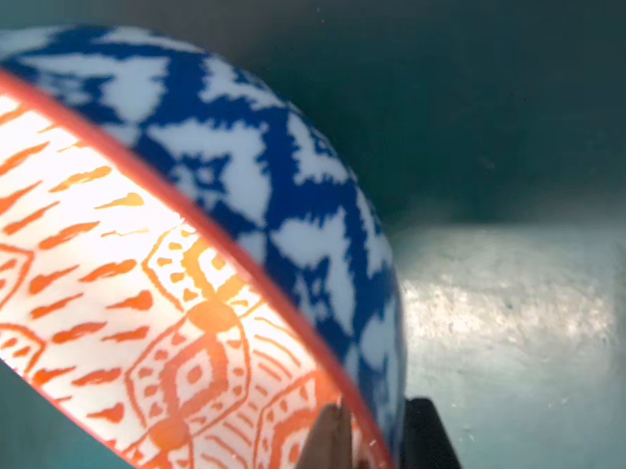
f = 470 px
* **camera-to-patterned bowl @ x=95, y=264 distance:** 13.4 centimeters
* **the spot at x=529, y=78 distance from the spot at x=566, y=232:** 3.8 centimeters
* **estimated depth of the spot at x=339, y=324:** 6.2 centimeters
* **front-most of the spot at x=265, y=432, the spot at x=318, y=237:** the spot at x=318, y=237
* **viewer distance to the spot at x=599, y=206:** 10.9 centimeters
